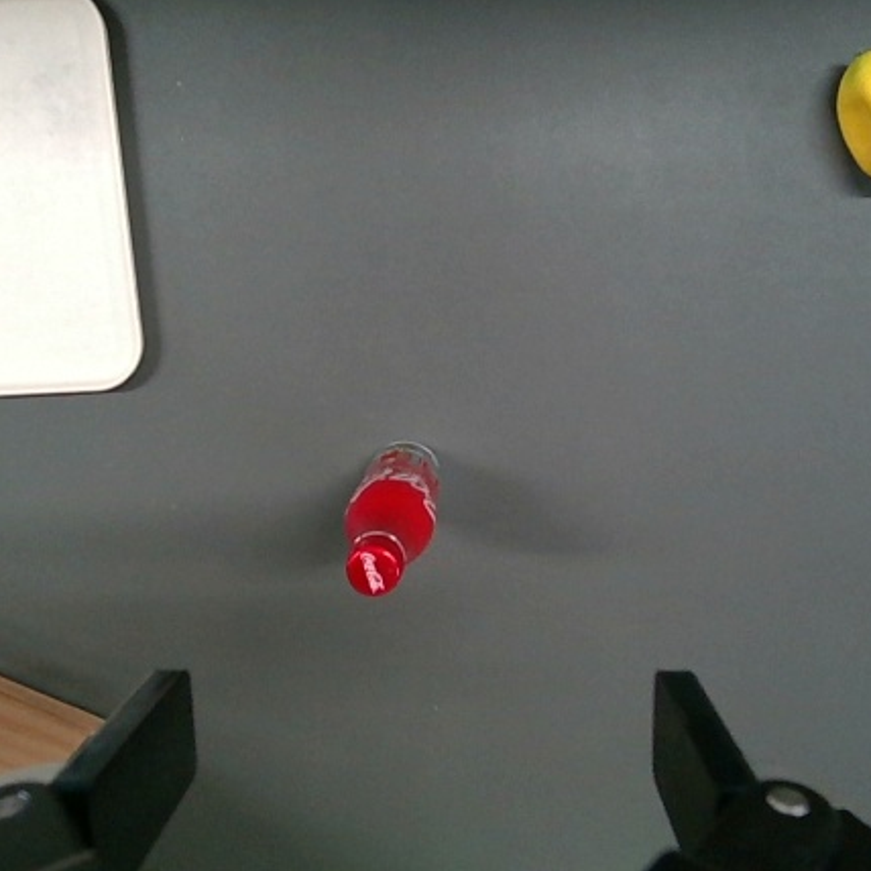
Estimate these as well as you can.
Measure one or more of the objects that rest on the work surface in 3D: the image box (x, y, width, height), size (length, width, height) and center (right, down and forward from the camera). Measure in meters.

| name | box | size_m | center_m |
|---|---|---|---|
| red soda bottle | [344, 442, 96, 154] | [0.046, 0.040, 0.181] | [-0.023, 0.040, 0.479] |

